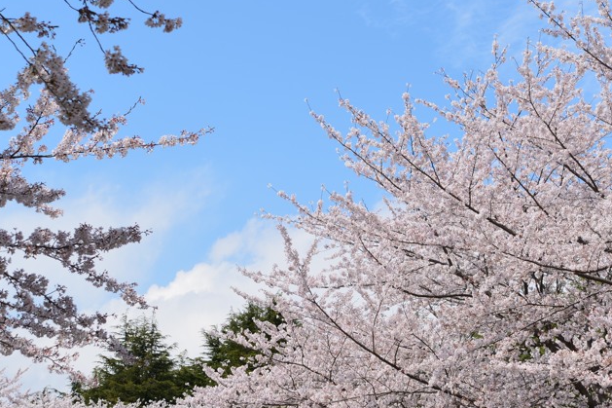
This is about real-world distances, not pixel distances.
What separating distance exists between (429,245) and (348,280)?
104cm

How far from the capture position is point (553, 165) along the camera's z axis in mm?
7298

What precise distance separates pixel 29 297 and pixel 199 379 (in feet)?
68.2

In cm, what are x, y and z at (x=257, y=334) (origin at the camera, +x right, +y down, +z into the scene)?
(-50, 133, 780)

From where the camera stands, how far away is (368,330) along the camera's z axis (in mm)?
6931

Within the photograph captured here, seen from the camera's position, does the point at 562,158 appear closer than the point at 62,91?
No

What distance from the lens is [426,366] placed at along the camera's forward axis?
6609mm

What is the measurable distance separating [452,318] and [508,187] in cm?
147

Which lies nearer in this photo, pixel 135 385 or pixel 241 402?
pixel 241 402

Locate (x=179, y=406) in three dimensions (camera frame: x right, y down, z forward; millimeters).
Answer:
(-2207, 3530, 13252)

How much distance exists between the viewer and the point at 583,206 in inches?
278

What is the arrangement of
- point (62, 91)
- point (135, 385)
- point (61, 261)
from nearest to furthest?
point (62, 91) < point (61, 261) < point (135, 385)

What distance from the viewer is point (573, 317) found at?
6514 millimetres

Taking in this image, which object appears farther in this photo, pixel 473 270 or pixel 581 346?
pixel 473 270

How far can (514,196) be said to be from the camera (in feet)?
23.9

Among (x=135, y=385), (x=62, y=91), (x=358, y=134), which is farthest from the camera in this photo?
(x=135, y=385)

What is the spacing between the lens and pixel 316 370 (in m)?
7.12

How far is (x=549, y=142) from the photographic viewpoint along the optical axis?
22.9 feet

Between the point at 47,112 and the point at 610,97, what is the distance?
18.4 feet

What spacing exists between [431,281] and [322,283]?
3.56 feet

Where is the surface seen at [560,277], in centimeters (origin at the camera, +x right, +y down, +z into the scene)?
(242, 70, 737)

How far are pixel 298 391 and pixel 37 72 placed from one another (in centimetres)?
465

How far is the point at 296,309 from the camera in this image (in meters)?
7.07
